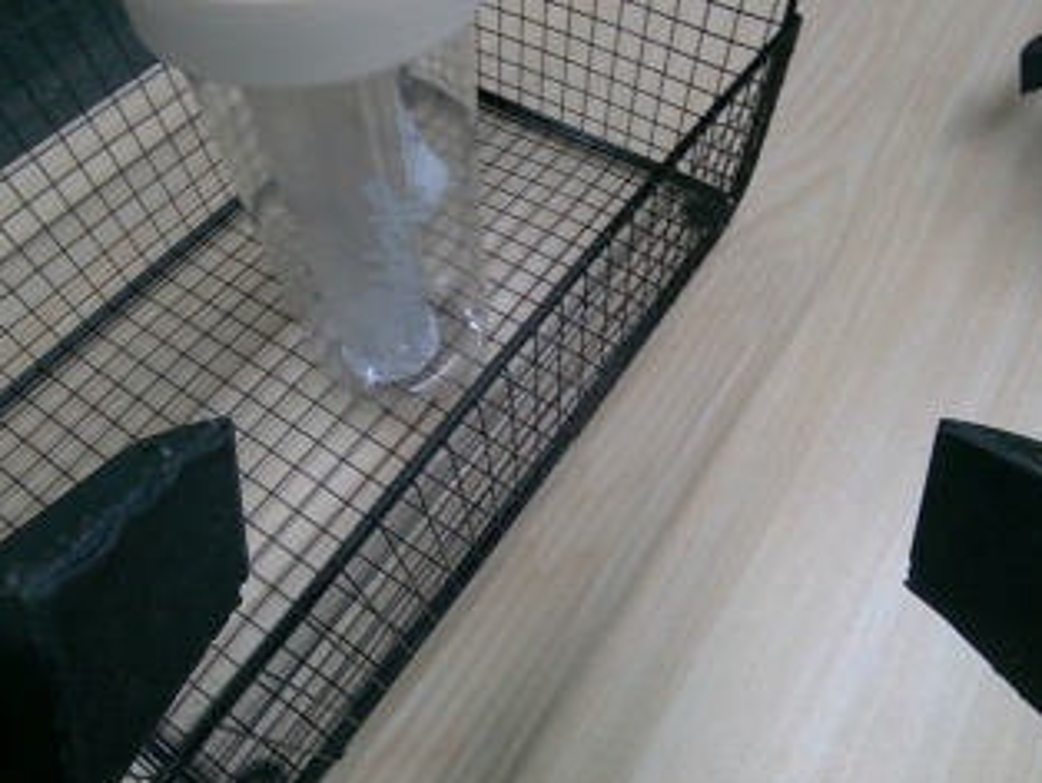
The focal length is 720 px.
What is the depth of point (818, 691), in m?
0.240
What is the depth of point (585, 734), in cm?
23.7
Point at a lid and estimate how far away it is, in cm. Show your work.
Pixel: (243, 41)
Opposite edges: (144, 43), (443, 43)
Apparent size = 443 - 144 = 299 px
Real size ≈ 6.2 cm
Distance = focal length · real size / apparent size = 720 · 6.2 / 299 = 14.9 cm
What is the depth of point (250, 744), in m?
0.236
